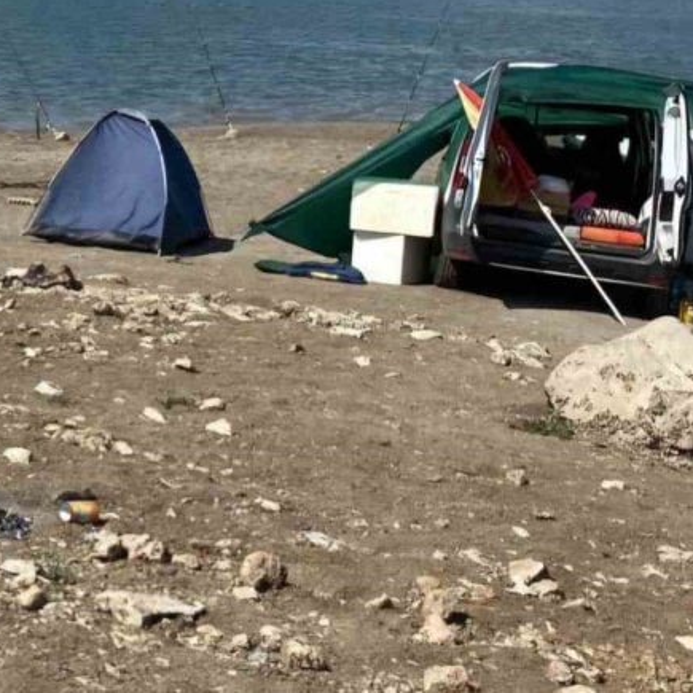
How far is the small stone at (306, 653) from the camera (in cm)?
589.1
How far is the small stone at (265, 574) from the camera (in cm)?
650.8
